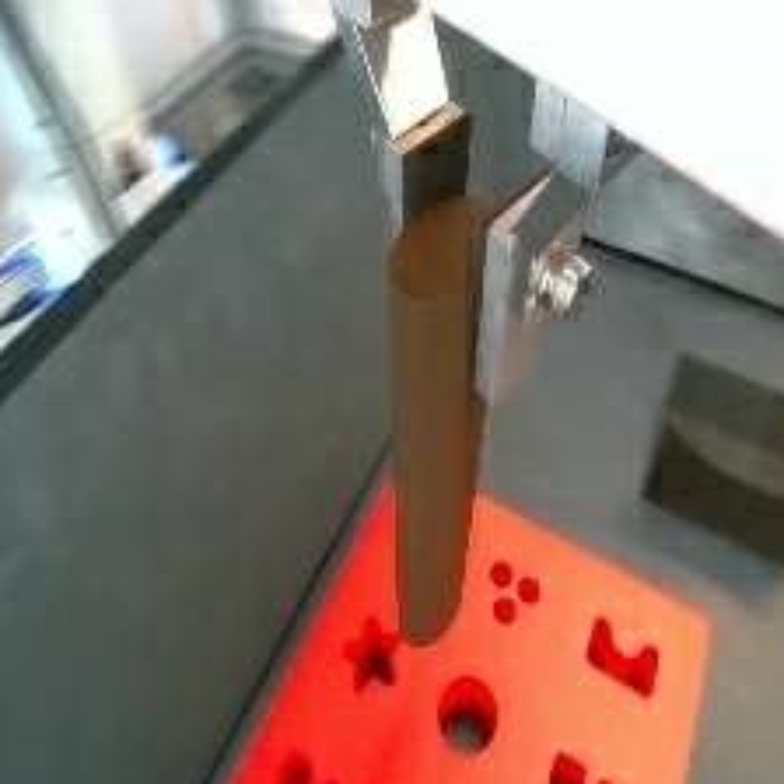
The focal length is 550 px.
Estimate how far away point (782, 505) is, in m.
0.39
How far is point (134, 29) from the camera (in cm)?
79.0
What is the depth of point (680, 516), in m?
0.44
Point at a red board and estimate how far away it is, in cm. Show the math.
Location: (575, 680)
Edge pixels: (290, 677), (690, 745)
Span in pixels = √((690 − 290)² + (745 − 677)²) = 406 px
Physical span ≈ 24.0 cm
Distance = focal length × physical span ÷ span in pixels = 550 × 24.0 ÷ 406 = 32.5 cm
